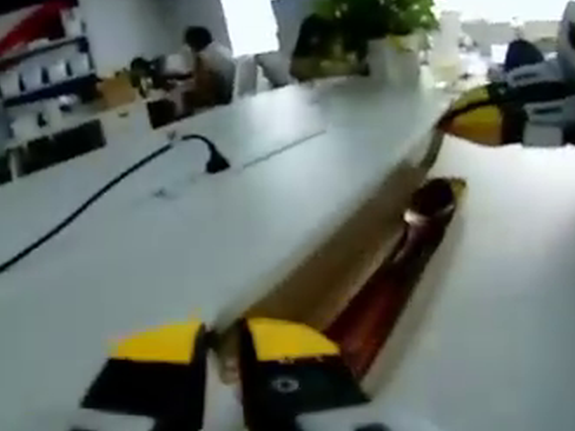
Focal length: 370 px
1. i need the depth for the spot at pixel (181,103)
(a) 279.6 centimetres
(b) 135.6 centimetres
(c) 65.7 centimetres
(a) 279.6 centimetres
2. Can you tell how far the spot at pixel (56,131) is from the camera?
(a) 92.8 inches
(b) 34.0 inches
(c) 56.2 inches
(a) 92.8 inches
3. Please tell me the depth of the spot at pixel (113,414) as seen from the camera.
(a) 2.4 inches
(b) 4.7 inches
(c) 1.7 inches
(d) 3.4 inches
(a) 2.4 inches
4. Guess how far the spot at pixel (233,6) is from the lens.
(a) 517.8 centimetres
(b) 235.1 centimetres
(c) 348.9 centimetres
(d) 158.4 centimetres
(c) 348.9 centimetres
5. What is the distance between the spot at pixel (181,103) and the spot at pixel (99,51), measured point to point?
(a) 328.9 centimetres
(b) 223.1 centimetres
(b) 223.1 centimetres
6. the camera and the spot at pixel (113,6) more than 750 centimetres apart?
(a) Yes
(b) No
(b) No
